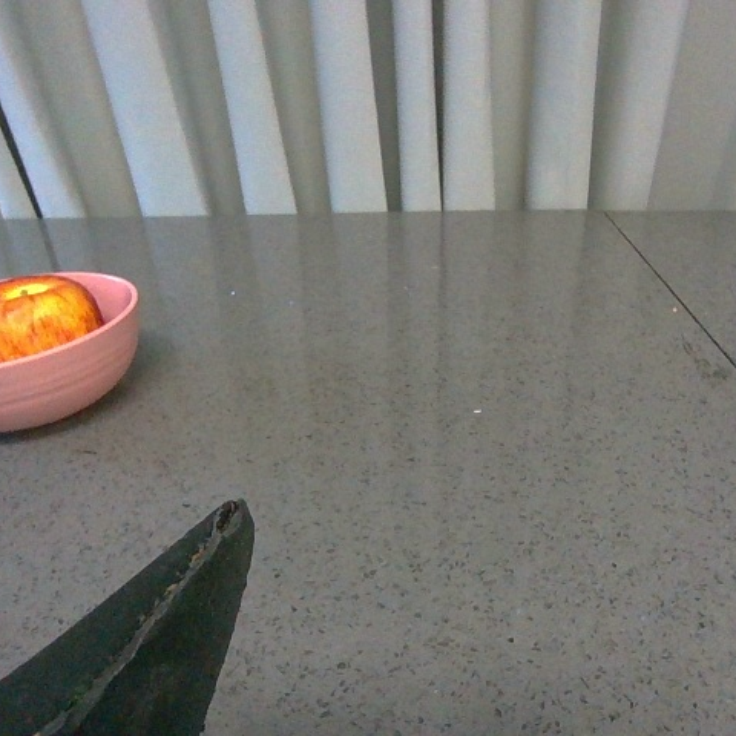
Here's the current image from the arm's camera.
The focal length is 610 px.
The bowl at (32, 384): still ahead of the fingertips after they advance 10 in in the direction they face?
No.
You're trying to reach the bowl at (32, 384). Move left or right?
It's left for the bowl at (32, 384).
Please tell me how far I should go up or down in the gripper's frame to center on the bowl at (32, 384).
Move the gripper 3.2 in down.
